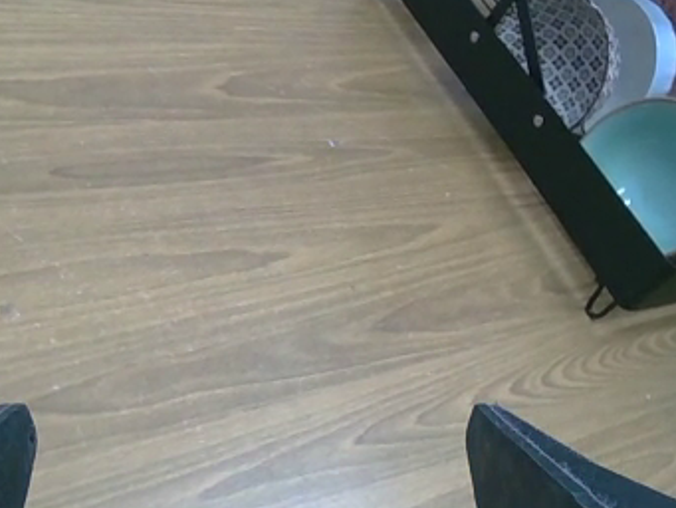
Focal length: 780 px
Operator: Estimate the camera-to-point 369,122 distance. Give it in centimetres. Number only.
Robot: 62.0
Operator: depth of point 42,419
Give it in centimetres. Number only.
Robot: 36.1
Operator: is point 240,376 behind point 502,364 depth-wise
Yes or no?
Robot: No.
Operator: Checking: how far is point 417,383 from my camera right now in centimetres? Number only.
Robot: 47.4
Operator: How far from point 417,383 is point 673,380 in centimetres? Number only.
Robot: 22.4
